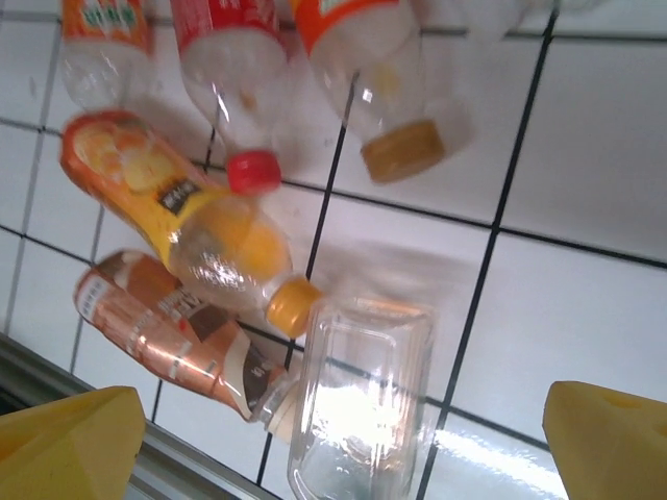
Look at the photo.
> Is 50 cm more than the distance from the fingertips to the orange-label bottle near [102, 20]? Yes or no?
yes
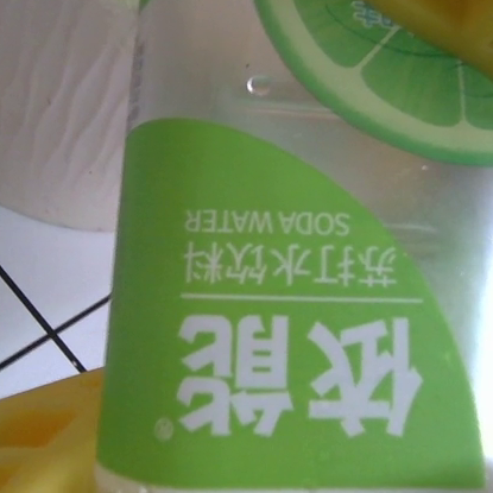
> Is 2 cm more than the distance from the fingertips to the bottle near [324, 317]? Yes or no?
no
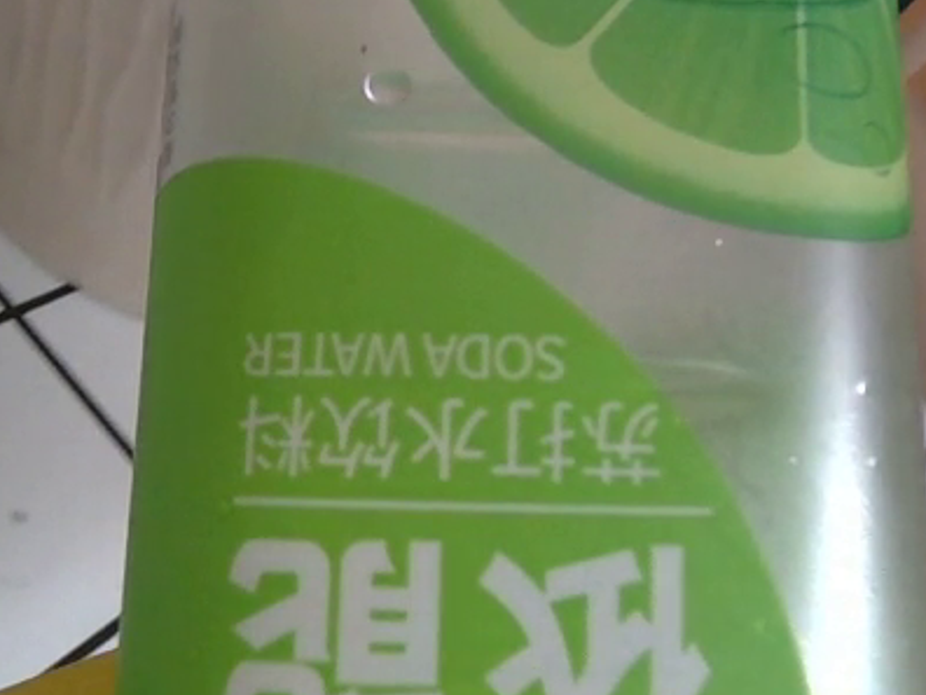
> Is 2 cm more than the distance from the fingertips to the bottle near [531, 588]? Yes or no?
no
